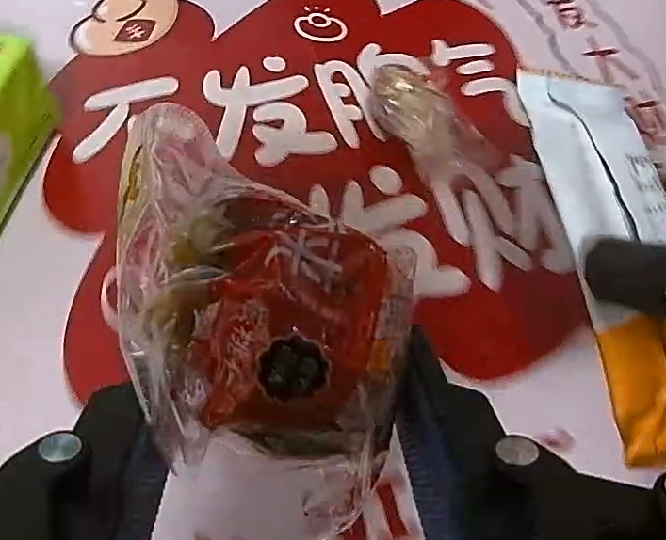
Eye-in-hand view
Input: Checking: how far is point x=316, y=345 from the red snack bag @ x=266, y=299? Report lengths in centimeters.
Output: 1.0 cm
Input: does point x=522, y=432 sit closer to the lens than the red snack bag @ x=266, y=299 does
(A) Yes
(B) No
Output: B
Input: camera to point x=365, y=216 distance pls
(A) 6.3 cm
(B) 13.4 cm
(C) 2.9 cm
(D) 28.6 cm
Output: D
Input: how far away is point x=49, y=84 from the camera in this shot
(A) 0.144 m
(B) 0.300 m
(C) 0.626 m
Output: B
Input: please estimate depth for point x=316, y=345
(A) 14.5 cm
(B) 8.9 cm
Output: B
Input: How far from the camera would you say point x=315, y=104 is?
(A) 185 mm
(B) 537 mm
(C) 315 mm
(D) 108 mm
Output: C
